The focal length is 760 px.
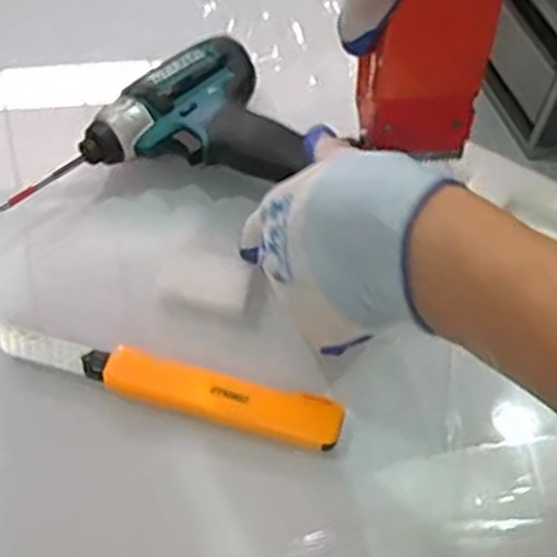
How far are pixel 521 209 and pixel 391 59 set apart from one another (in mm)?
918

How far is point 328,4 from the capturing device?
0.726 metres

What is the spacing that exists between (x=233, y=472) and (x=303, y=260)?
13.9 cm

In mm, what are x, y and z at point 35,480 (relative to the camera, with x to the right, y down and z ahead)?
(-140, 117, 428)

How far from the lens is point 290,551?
40.0 cm

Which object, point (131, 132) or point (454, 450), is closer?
point (454, 450)

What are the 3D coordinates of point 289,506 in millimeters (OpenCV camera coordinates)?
(6, 128, 416)

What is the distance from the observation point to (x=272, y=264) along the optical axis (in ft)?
1.306

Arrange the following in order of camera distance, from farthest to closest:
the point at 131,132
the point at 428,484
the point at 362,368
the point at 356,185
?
the point at 131,132 → the point at 362,368 → the point at 428,484 → the point at 356,185

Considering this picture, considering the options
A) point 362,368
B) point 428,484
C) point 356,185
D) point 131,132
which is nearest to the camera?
point 356,185

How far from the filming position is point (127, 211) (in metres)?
0.535

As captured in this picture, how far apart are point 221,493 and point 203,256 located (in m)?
0.159

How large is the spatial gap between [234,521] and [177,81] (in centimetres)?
30.8

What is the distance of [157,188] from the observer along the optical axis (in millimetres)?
547

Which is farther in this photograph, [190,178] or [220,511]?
[190,178]

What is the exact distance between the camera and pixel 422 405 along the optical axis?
1.471 ft

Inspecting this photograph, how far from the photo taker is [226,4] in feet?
2.309

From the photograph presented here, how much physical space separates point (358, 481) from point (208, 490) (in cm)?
8.6

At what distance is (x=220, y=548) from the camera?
407 millimetres

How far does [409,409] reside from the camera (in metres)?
0.448

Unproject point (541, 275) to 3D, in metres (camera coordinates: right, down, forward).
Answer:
(0.101, -0.001, 0.291)

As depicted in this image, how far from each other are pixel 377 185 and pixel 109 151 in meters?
0.253
